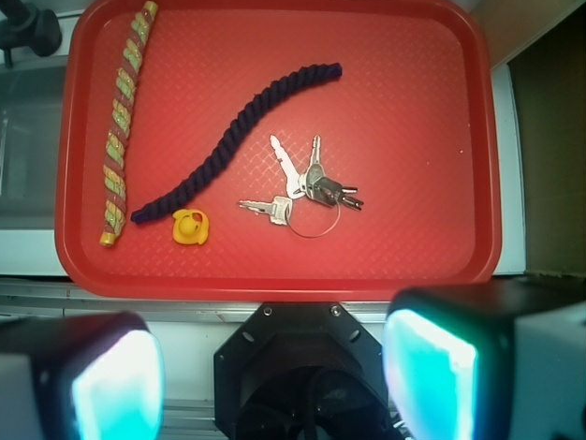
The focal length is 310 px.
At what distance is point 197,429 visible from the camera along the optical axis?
0.27 metres

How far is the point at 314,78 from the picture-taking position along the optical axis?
29.2 cm

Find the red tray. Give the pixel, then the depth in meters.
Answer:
(432, 247), 0.290 meters

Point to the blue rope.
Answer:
[236,139]

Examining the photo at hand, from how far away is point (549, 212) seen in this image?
0.29m

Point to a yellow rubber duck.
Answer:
(189, 227)

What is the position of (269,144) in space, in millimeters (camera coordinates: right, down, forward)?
(-22, -70, 288)

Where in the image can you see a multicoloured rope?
(123, 120)

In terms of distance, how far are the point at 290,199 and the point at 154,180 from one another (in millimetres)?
128

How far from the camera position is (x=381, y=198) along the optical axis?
29.1 centimetres

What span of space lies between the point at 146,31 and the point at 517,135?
15.32 inches

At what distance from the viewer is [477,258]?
0.29m

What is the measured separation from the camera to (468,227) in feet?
0.96

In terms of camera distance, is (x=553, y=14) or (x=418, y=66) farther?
(x=418, y=66)

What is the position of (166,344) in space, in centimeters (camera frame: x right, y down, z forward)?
(-11.6, 11.4, 27.3)

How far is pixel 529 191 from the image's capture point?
30.8cm

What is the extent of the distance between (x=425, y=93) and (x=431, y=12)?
8.6 centimetres

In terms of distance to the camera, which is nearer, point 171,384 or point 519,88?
point 171,384

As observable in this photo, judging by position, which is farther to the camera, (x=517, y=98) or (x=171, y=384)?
(x=517, y=98)

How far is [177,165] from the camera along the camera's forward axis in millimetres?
283

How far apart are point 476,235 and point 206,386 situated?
289 mm
